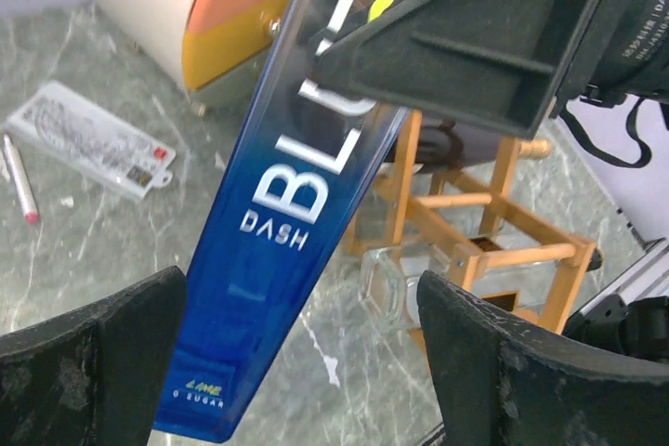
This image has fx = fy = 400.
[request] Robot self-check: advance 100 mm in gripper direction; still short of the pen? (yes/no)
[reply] yes
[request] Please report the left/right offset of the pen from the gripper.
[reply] 323 mm left
